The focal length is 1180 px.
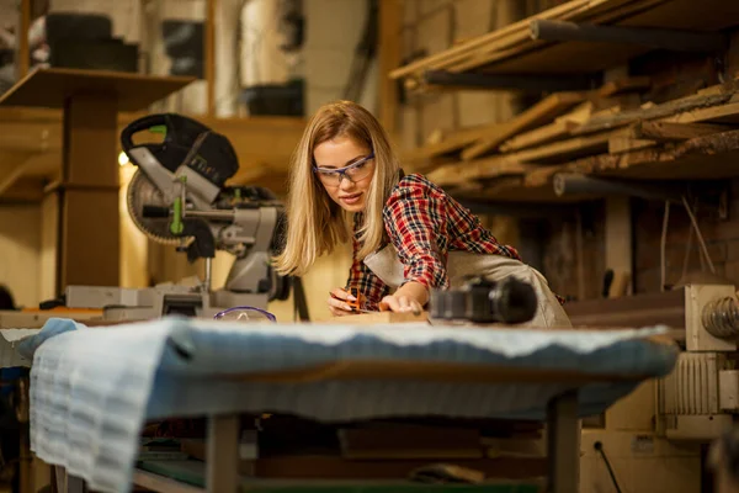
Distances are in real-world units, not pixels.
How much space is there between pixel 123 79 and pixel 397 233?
2.38 metres

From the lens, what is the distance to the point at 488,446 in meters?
2.03

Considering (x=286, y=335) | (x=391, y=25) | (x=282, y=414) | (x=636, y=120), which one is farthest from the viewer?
(x=391, y=25)

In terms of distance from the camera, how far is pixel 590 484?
358 centimetres

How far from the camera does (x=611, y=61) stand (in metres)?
4.77

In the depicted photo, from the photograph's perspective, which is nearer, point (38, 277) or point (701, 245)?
point (701, 245)

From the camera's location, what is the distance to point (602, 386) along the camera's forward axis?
1.97m

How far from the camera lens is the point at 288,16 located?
7305 millimetres

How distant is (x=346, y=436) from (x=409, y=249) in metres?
0.70

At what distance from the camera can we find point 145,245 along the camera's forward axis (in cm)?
849

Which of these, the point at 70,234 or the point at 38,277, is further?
the point at 38,277

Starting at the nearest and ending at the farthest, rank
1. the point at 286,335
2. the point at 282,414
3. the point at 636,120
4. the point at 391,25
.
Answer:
the point at 286,335 → the point at 282,414 → the point at 636,120 → the point at 391,25

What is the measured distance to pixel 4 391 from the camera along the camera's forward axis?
5156 millimetres

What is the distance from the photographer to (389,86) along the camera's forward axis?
7453 mm

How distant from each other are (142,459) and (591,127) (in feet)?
7.62

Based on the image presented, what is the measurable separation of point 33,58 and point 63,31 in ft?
0.78

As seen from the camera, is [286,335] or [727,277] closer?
[286,335]

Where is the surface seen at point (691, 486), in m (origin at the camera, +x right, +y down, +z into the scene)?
(1.01, 0.75, 3.68)

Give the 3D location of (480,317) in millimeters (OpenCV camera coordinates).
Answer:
(183, 116, 1928)

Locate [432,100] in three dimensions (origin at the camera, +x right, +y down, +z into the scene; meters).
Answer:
(0.37, -0.86, 6.93)

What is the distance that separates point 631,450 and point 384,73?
4224 millimetres

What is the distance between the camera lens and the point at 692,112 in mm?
3627

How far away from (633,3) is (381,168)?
1528 mm
